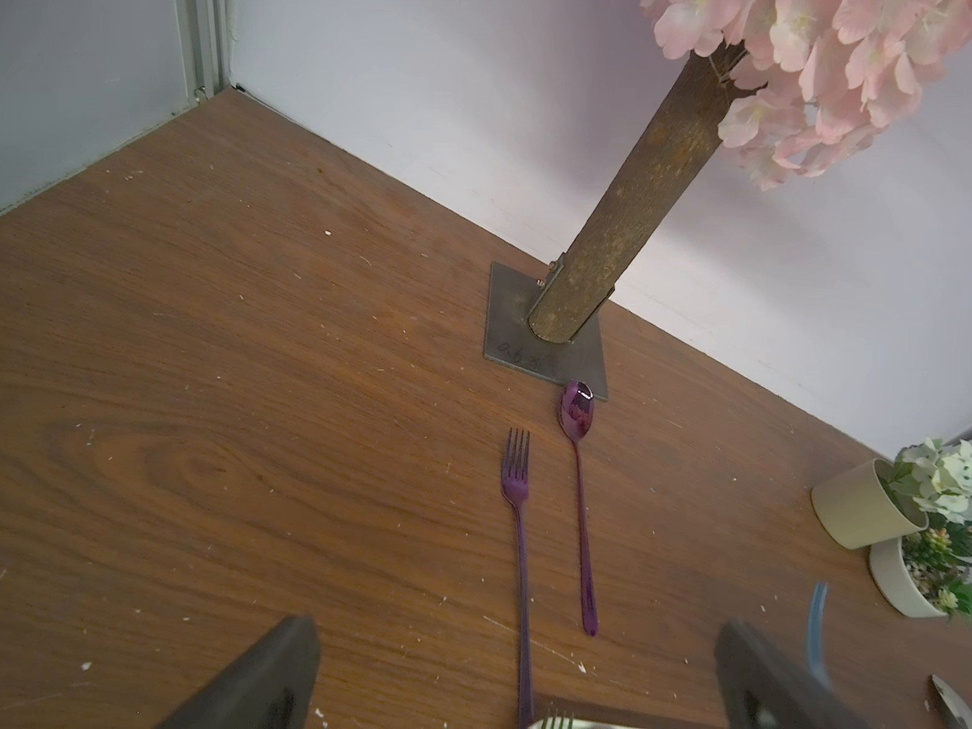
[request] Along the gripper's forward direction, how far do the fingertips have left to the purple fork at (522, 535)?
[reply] 18.6 centimeters.
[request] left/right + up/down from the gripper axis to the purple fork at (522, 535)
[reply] Right 0.7 centimeters / down 15.7 centimeters.
